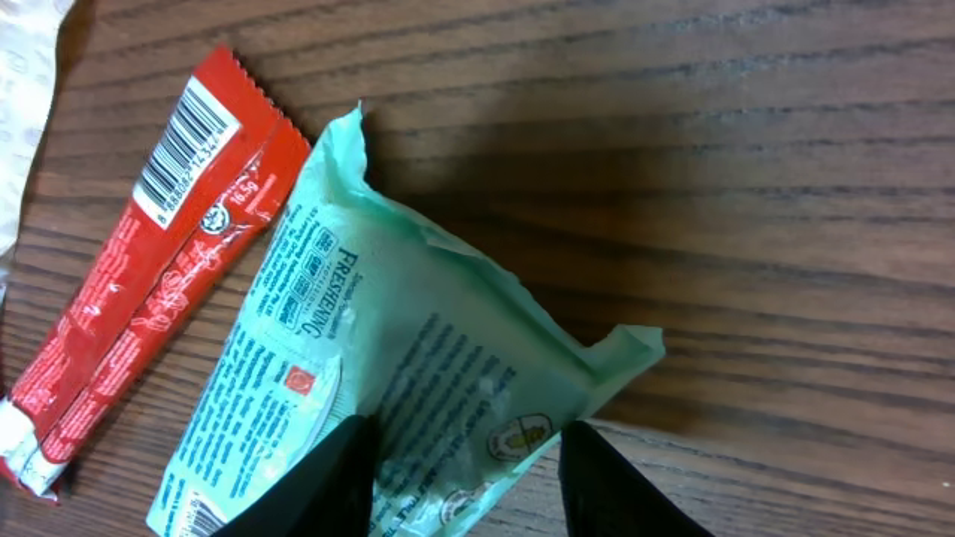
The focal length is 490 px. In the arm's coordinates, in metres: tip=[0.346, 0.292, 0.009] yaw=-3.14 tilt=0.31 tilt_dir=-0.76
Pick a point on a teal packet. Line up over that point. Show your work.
Teal packet: at (390, 328)
Going straight down, the gripper lands at: (472, 444)
Error right in the image ≈ -0.015 m
Error up in the image ≈ 0.023 m
Image right, in the arm's axes = (cos(yaw), sin(yaw)) = (cos(-3.14), sin(-3.14)) = (-1.000, -0.002)
Image up, in the arm's axes = (-sin(yaw), cos(yaw)) = (0.002, -1.000)
Move = error right × image right + error up × image up = -0.015 × (-1.000, -0.002) + 0.023 × (0.002, -1.000) = (0.015, -0.023) m
New position = tip + move = (0.346, 0.292) + (0.015, -0.023) = (0.361, 0.269) m
Distance to move = √(0.015² + (-0.023)²) = 0.027 m
Already lined up (within 0.02 m)? 0.027 ≥ 0.02, so no
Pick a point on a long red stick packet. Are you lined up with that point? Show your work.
Long red stick packet: at (230, 140)
Going straight down, the gripper lands at: (472, 444)
Error right in the image ≈ -0.059 m
Error up in the image ≈ 0.058 m
Image right, in the arm's axes = (cos(yaw), sin(yaw)) = (cos(-3.14), sin(-3.14)) = (-1.000, -0.002)
Image up, in the arm's axes = (-sin(yaw), cos(yaw)) = (0.002, -1.000)
Move = error right × image right + error up × image up = -0.059 × (-1.000, -0.002) + 0.058 × (0.002, -1.000) = (0.059, -0.058) m
New position = tip + move = (0.346, 0.292) + (0.059, -0.058) = (0.405, 0.234) m
Distance to move = √(0.059² + (-0.058)²) = 0.083 m
Lined up (within 0.02 m)? 0.083 ≥ 0.02, so no
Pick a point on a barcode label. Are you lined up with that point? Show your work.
Barcode label: at (203, 126)
Going straight down, the gripper lands at: (472, 444)
Error right in the image ≈ -0.065 m
Error up in the image ≈ 0.061 m
Image right, in the arm's axes = (cos(yaw), sin(yaw)) = (cos(-3.14), sin(-3.14)) = (-1.000, -0.002)
Image up, in the arm's axes = (-sin(yaw), cos(yaw)) = (0.002, -1.000)
Move = error right × image right + error up × image up = -0.065 × (-1.000, -0.002) + 0.061 × (0.002, -1.000) = (0.065, -0.061) m
New position = tip + move = (0.346, 0.292) + (0.065, -0.061) = (0.411, 0.231) m
Distance to move = √(0.065² + (-0.061)²) = 0.089 m
Lined up (within 0.02 m)? 0.089 ≥ 0.02, so no
